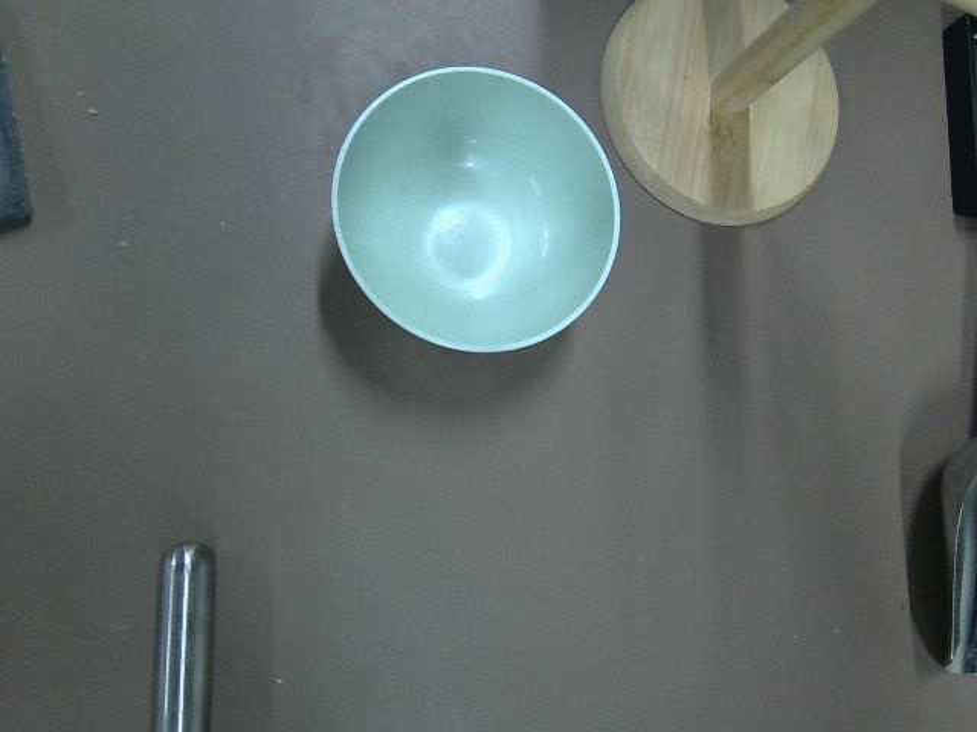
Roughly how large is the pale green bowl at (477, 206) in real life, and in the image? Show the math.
Actual span ≈ 13.3 cm
Edges: (371, 104), (580, 314)
Span in pixels = sqrt((580 - 371)^2 + (314 - 104)^2) = 296 px
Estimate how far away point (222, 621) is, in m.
0.330
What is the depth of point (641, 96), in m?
0.395
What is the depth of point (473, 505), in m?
0.361
